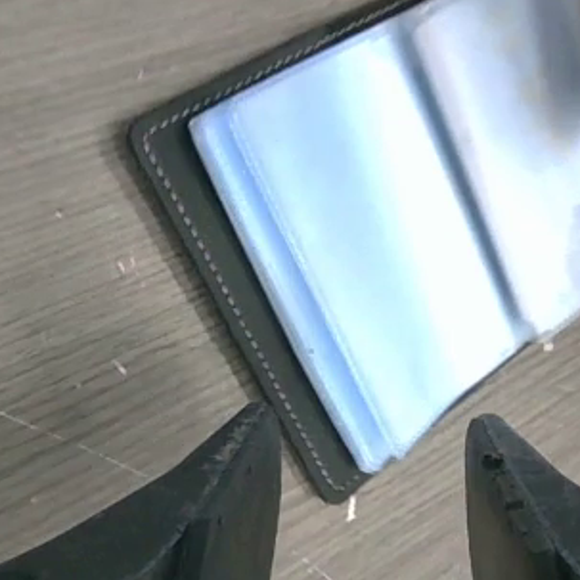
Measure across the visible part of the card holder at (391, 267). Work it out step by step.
Actual span ≈ 9.8 cm
Opposite edges: (346, 15), (522, 342)
Span in the image = √((522 - 346)² + (342 - 15)²) = 371 px
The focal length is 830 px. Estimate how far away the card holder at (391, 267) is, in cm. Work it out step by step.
Depth = focal length · actual span / span in the image = 830 · 9.8 / 371 = 21.9 cm
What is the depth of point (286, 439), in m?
0.206
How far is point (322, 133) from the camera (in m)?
0.193
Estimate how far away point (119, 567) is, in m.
0.078
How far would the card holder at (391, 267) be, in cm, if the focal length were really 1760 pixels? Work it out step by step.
Depth = focal length · actual span / span in the image = 1760 · 9.8 / 371 = 46.5 cm
